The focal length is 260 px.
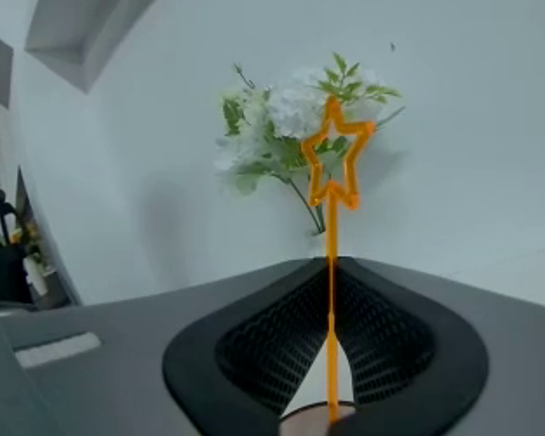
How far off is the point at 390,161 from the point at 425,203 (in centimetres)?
6.4

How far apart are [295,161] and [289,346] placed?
0.126 meters

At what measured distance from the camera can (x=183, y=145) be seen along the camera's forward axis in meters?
0.459

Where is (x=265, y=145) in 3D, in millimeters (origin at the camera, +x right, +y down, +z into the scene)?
(-6, -52, 190)

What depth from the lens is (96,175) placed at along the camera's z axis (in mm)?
664

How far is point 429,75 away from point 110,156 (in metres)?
0.739

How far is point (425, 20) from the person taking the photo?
0.180 m

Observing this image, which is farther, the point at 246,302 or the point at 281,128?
the point at 281,128

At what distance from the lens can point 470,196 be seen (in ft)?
0.780

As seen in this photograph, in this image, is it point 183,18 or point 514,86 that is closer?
point 514,86

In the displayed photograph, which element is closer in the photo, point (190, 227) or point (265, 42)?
point (265, 42)

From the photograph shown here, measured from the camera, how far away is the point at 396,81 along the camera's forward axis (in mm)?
227

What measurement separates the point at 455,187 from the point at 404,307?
0.244 m

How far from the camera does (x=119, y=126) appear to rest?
22.71 inches

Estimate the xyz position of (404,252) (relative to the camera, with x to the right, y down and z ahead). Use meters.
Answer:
(0.161, 0.050, 0.311)

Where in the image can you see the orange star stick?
(331, 211)

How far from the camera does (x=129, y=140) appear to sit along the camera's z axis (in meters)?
0.567

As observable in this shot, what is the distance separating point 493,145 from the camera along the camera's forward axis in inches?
7.93
